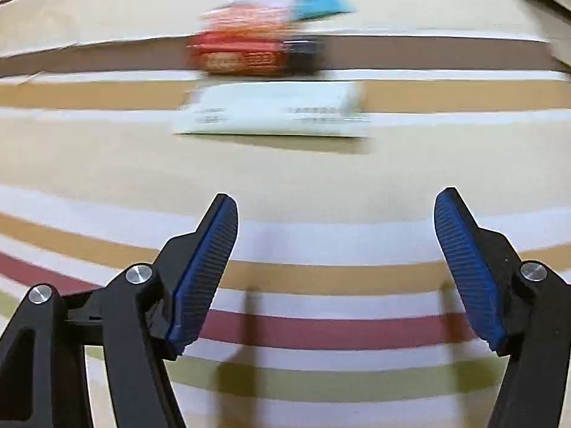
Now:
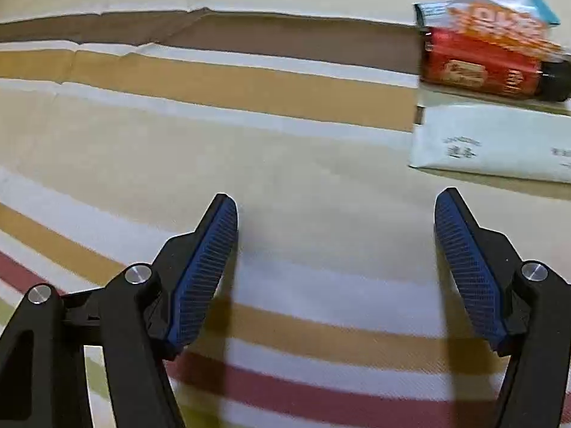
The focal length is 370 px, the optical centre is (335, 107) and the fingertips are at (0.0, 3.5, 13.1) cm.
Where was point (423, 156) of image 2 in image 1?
[182, 125]
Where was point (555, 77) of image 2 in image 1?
[298, 52]
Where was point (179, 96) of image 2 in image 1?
[50, 106]
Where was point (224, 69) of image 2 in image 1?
[79, 85]
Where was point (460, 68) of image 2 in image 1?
[217, 58]
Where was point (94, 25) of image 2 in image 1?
[3, 65]
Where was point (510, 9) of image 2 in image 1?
[266, 5]
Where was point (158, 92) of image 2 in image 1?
[38, 106]
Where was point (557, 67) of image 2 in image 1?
[303, 44]
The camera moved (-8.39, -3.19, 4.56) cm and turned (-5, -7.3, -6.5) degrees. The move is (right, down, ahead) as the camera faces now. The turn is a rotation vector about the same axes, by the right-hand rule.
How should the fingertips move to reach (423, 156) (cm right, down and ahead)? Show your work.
Same point in image 1: (182, 125)
Lens distortion: small
Without the rotation = (182, 125) rotated by (5, 7.3, 6.5) degrees = (235, 79)
Shift in x = 235 - 423 = -188 px
Pixels from centre = 235 - 335 = -100 px
Depth = (focal length * move right - pixels from centre * move ahead) / shift = (370 * (-8.39) - (-100) * 4.56) / (-188) = (-3104.3 - (-456)) / (-188) = -2648.3 / (-188) = 14.1 cm
Right of the camera = (x - centre x) * depth / focal length = (423 - 335) * 14.1 / 370 = 3.4 cm
Down from the camera = (y - centre y) * depth / focal length = (156 - 107) * 14.1 / 370 = 1.9 cm
Offset = (right, down, depth) - fingertips = (3.4, 1.9, 14.1) - (0.0, 3.5, 13.1) = (3.4, -1.6, 1.0) cm
Would the fingertips close on that exact spot? maybe
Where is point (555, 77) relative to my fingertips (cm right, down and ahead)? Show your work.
Same point in image 1: (298, 52)
Lens distortion: too large to triangulate
Depth by eye ≈ 13.7 cm
Right of the camera ≈ 9.4 cm
Down from the camera ≈ -1.3 cm
Offset = (right, down, depth) - fingertips = (9.4, -1.3, 13.7) - (0.0, 3.5, 13.1) = (9.4, -4.8, 0.6) cm
Would the fingertips close on that exact spot? no
